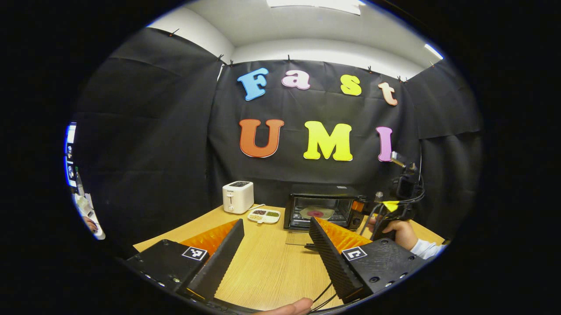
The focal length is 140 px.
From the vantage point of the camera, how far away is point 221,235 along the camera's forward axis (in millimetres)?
100

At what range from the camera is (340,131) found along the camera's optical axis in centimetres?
85.6

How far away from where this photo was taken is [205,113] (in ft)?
2.71

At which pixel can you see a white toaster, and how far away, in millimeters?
[238, 197], 620 millimeters

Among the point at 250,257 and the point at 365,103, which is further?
the point at 365,103

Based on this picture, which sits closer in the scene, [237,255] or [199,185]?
[237,255]

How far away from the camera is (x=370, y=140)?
81.0 cm

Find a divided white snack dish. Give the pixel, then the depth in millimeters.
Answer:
[264, 215], 624 millimeters

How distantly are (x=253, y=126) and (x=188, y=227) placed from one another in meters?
0.78

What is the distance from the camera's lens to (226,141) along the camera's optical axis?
3.007ft

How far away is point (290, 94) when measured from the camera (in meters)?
0.90

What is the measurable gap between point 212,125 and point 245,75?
0.54 meters

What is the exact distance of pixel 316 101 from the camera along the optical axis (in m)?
0.88

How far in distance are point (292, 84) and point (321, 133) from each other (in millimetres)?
476

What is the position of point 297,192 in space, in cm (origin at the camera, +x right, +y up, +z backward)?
(7.4, -13.8, -52.5)

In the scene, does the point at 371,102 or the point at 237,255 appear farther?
the point at 371,102

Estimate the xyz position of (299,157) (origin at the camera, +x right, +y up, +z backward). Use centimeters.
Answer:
(13.0, 2.2, -88.0)

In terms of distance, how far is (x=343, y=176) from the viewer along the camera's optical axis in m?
0.83

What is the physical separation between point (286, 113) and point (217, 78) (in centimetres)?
65.7
